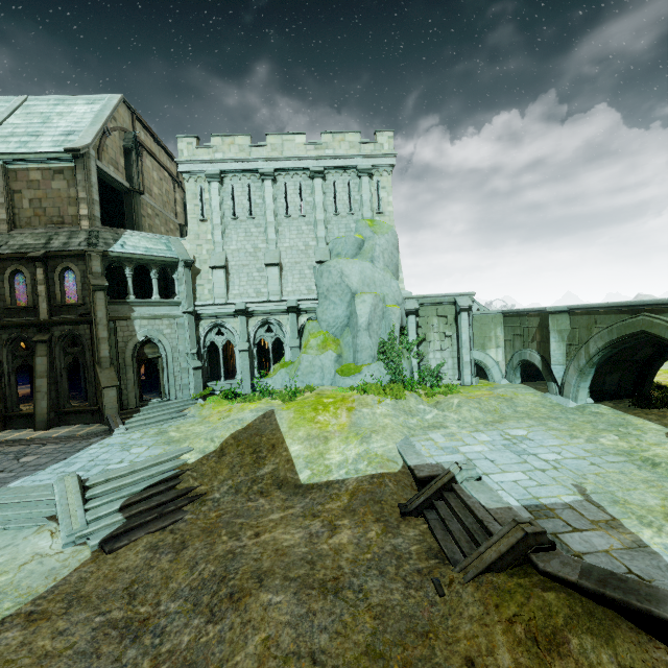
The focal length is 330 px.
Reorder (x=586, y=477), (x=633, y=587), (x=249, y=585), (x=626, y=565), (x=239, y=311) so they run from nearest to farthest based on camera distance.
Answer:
(x=633, y=587)
(x=626, y=565)
(x=249, y=585)
(x=586, y=477)
(x=239, y=311)

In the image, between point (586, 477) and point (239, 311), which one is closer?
point (586, 477)

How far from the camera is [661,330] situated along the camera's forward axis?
1219 cm

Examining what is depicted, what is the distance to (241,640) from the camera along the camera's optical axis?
6.41 m

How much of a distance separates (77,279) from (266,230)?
10.7 metres

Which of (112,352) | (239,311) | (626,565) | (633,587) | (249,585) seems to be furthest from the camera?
(239,311)

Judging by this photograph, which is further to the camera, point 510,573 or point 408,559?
point 408,559

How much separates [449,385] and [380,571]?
601 inches

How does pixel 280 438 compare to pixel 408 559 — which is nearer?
pixel 408 559

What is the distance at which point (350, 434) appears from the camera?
45.2 feet

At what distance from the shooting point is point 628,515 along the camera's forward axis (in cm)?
776

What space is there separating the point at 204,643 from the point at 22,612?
13.6 feet

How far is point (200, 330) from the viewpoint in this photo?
21.4 meters

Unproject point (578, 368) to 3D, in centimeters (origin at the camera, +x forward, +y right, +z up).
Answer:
(1614, 1183, -169)

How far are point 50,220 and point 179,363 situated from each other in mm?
10347

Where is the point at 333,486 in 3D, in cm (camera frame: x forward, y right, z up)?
(1123, -2, -514)

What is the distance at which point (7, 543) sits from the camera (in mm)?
9180

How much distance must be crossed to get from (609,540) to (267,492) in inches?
367

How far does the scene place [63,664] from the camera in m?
6.23

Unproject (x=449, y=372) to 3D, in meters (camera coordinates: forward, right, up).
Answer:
(22.20, 7.67, -2.53)

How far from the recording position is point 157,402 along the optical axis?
64.1 ft

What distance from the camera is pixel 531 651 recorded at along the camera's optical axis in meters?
5.42

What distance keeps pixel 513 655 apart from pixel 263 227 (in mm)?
21713
